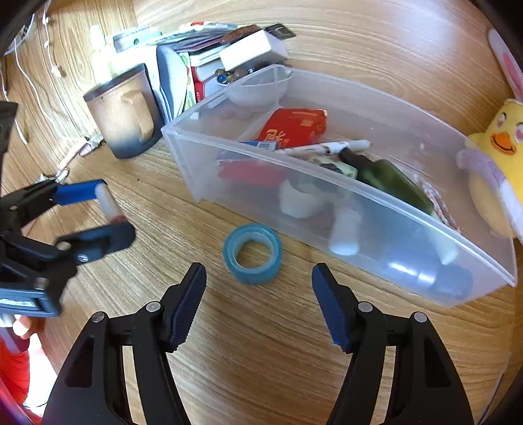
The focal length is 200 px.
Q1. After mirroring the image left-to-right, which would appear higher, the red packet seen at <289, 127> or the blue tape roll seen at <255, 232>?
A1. the red packet

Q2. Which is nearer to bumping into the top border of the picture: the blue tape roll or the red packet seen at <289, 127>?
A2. the red packet

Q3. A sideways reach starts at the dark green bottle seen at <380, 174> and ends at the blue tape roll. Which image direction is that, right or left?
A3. left

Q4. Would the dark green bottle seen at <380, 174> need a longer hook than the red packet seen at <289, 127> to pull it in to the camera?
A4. no

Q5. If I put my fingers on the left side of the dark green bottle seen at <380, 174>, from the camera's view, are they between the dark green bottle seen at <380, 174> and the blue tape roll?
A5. yes

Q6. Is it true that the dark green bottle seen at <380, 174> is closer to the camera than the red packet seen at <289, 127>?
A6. yes

